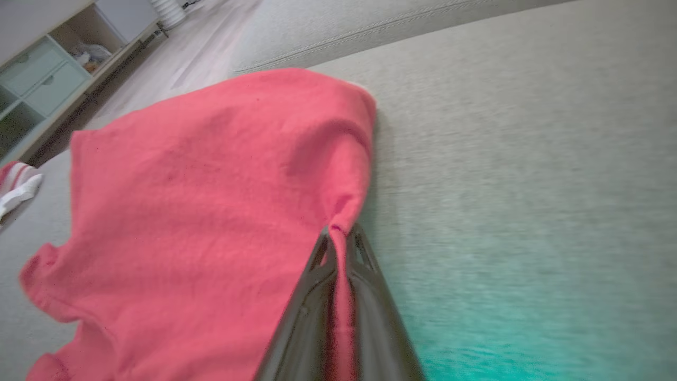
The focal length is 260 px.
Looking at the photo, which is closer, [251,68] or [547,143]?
[547,143]

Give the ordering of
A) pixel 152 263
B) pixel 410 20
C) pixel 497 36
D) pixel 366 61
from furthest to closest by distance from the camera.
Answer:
pixel 410 20
pixel 366 61
pixel 497 36
pixel 152 263

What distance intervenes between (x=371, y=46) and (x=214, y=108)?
1.047ft

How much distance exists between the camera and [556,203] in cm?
9.9

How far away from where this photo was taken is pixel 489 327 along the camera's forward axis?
0.085 m

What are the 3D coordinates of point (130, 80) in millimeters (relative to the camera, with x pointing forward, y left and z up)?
(1989, 1641, 1038)

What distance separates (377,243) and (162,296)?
8.9 cm

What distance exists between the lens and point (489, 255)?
3.80 inches

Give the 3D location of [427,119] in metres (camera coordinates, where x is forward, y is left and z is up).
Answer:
(0.146, -0.049, 0.052)

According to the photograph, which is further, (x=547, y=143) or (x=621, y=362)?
(x=547, y=143)

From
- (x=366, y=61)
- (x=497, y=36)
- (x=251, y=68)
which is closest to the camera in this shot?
(x=497, y=36)

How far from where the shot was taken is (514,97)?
5.37 inches

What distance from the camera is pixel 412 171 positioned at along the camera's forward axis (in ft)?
0.420

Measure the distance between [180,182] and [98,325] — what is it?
6.7cm

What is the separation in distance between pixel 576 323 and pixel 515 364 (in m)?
0.023

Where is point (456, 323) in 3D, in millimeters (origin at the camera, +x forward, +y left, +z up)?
(88, -40, -38)

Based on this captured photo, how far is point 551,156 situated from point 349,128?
88 millimetres

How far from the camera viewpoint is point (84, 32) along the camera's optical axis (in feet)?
6.339

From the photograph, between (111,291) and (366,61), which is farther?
(366,61)

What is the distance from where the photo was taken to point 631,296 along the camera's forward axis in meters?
0.077

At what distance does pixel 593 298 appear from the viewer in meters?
0.080

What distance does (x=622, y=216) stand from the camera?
0.294 feet

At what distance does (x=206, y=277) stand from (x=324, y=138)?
0.242 ft
